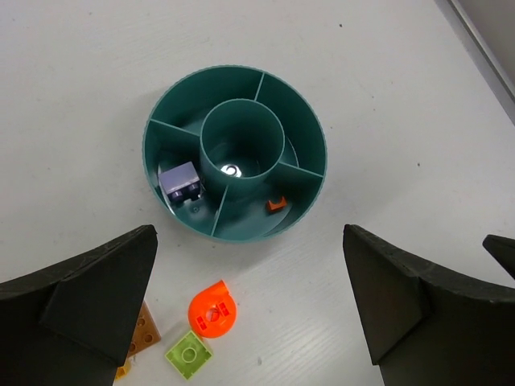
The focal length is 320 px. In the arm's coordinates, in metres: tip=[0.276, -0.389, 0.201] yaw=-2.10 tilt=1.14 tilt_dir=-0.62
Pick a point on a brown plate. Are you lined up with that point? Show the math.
Brown plate: at (145, 330)
Where the gripper would land if lowered vertically: (220, 256)
Gap right in the image ~ -0.070 m
Gap up in the image ~ -0.069 m
Image right, in the arm's axes = (cos(yaw), sin(yaw)) = (cos(-2.10), sin(-2.10)) = (-0.505, -0.863)
Image up, in the arm's axes = (-sin(yaw), cos(yaw)) = (0.863, -0.505)
Move = gap right * image right + gap up * image up = -0.070 * (-0.505, -0.863) + (-0.069) * (0.863, -0.505) = (-0.024, 0.095) m
Goal = tip + move = (0.276, -0.389) + (-0.024, 0.095) = (0.252, -0.294) m
Length of the move = sqrt((-0.024)**2 + 0.095**2) = 0.098 m
Lined up (within 0.02 m)? 0.098 >= 0.02, so no
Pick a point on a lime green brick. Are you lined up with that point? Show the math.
Lime green brick: at (189, 354)
Where the gripper would land if lowered vertically: (220, 256)
Gap right in the image ~ -0.028 m
Gap up in the image ~ -0.089 m
Image right, in the arm's axes = (cos(yaw), sin(yaw)) = (cos(-2.10), sin(-2.10)) = (-0.505, -0.863)
Image up, in the arm's axes = (-sin(yaw), cos(yaw)) = (0.863, -0.505)
Move = gap right * image right + gap up * image up = -0.028 * (-0.505, -0.863) + (-0.089) * (0.863, -0.505) = (-0.063, 0.069) m
Goal = tip + move = (0.276, -0.389) + (-0.063, 0.069) = (0.213, -0.320) m
Length of the move = sqrt((-0.063)**2 + 0.069**2) = 0.093 m
Lined up (within 0.02 m)? 0.093 >= 0.02, so no
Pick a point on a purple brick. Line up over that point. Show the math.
Purple brick: at (180, 180)
Where the gripper would land if lowered vertically: (220, 256)
Gap right in the image ~ -0.040 m
Gap up in the image ~ 0.061 m
Image right, in the arm's axes = (cos(yaw), sin(yaw)) = (cos(-2.10), sin(-2.10)) = (-0.505, -0.863)
Image up, in the arm's axes = (-sin(yaw), cos(yaw)) = (0.863, -0.505)
Move = gap right * image right + gap up * image up = -0.040 * (-0.505, -0.863) + 0.061 * (0.863, -0.505) = (0.073, 0.004) m
Goal = tip + move = (0.276, -0.389) + (0.073, 0.004) = (0.349, -0.385) m
Length of the move = sqrt(0.073**2 + 0.004**2) = 0.073 m
Already lined up (within 0.02 m)? 0.073 >= 0.02, so no
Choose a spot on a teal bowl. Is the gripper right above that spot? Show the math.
Teal bowl: at (235, 153)
Where the gripper would land if lowered vertically: (220, 256)
Gap right in the image ~ 0.010 m
Gap up in the image ~ 0.101 m
Image right, in the arm's axes = (cos(yaw), sin(yaw)) = (cos(-2.10), sin(-2.10)) = (-0.505, -0.863)
Image up, in the arm's axes = (-sin(yaw), cos(yaw)) = (0.863, -0.505)
Move = gap right * image right + gap up * image up = 0.010 * (-0.505, -0.863) + 0.101 * (0.863, -0.505) = (0.082, -0.060) m
Goal = tip + move = (0.276, -0.389) + (0.082, -0.060) = (0.358, -0.449) m
Length of the move = sqrt(0.082**2 + (-0.060)**2) = 0.102 m
Lined up (within 0.02 m)? 0.102 >= 0.02, so no
